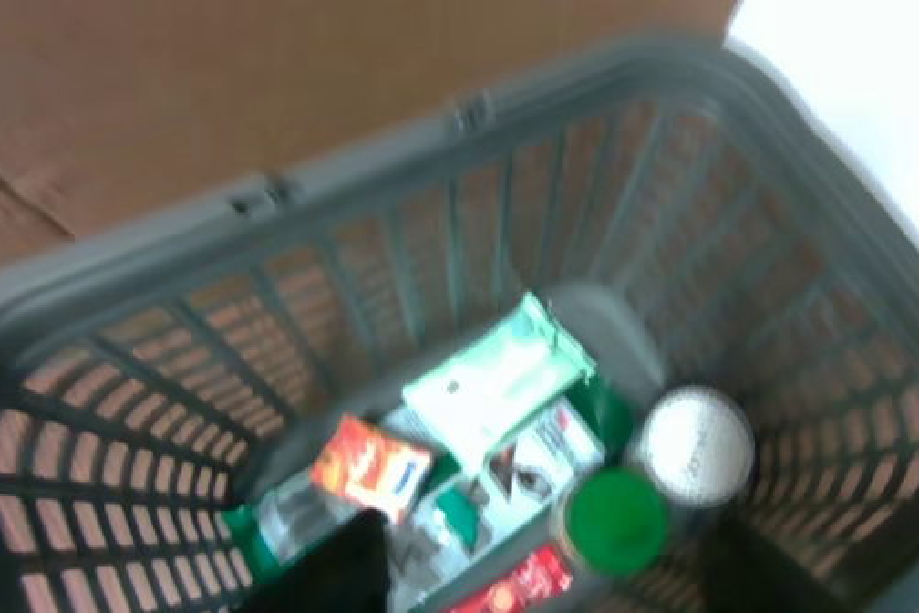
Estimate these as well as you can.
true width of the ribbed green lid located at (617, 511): 66mm.
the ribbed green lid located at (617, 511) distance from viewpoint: 392mm.
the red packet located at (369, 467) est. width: 50mm.
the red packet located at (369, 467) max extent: 73mm.
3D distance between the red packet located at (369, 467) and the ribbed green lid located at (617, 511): 178mm.
